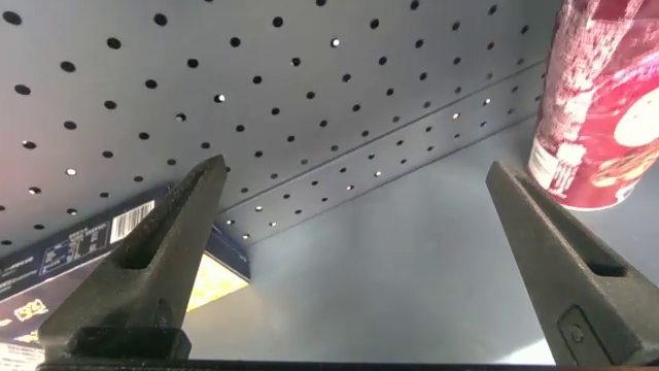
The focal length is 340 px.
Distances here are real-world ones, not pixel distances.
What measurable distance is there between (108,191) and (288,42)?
0.475 feet

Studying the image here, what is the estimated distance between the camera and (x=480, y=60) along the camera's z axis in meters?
0.233

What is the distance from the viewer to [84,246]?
0.205 m

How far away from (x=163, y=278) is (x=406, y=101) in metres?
0.201

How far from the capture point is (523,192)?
0.103m

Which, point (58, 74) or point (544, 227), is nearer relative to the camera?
point (544, 227)

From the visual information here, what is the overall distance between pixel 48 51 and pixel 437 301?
0.836 feet

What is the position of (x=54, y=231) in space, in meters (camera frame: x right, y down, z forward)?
(-0.180, 0.028, 0.217)

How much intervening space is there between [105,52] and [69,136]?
54 millimetres

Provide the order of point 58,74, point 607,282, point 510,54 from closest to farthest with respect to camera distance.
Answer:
point 607,282
point 58,74
point 510,54

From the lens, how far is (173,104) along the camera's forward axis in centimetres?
18.7

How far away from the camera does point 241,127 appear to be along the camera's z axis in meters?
0.214

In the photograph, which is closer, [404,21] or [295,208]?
[404,21]

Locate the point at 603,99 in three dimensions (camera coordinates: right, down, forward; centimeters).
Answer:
(13.6, -4.4, 17.0)

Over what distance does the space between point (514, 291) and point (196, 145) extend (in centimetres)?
22.6

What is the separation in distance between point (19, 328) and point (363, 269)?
0.233m

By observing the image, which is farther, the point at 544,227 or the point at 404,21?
the point at 404,21

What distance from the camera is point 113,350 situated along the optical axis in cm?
6.2

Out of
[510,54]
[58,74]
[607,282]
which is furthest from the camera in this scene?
[510,54]

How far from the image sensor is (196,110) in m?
0.194

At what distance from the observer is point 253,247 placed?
0.971 feet

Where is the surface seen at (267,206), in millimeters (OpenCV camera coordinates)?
(-51, 15, 271)

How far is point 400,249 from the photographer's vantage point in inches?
10.27
